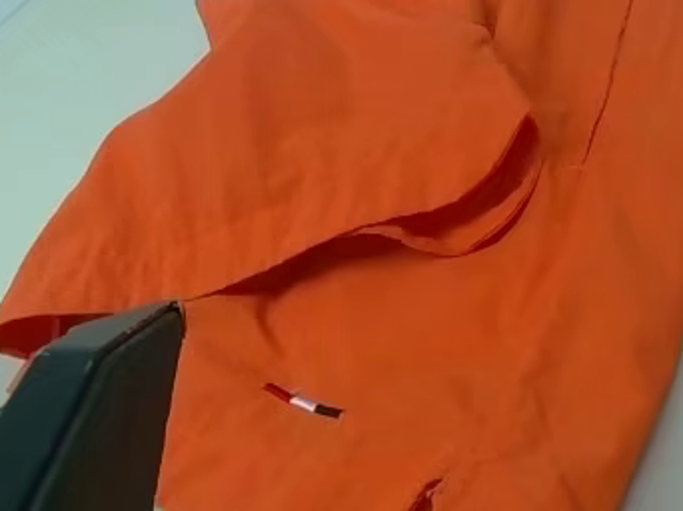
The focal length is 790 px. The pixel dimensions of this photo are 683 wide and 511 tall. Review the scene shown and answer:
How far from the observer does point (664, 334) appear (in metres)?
0.199

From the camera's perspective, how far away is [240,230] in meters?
0.295

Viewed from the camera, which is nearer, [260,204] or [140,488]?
[140,488]

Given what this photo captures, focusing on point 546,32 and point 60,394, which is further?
point 546,32

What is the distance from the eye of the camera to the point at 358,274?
0.911 ft

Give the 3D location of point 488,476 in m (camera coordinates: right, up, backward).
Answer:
(0.035, -0.053, -0.188)

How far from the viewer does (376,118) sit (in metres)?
0.292

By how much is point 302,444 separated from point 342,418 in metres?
0.014

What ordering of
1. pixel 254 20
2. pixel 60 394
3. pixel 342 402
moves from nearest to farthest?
1. pixel 60 394
2. pixel 342 402
3. pixel 254 20

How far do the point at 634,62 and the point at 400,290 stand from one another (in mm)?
110

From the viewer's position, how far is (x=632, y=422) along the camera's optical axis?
187 mm

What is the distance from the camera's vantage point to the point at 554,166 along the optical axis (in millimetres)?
261

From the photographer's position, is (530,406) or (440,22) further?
(440,22)

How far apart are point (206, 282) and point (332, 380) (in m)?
0.069

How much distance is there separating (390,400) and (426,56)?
0.416 ft

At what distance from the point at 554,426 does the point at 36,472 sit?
155 millimetres

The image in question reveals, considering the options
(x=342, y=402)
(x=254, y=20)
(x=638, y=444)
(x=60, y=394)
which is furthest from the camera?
(x=254, y=20)

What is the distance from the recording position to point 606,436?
18.7cm

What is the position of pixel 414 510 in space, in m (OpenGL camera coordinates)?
(0.019, -0.068, -0.208)

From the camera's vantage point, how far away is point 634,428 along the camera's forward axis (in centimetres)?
18.6

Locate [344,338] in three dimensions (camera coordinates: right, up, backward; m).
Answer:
(0.001, -0.028, -0.264)

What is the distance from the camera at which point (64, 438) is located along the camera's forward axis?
6.7cm

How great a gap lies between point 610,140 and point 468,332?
0.250ft
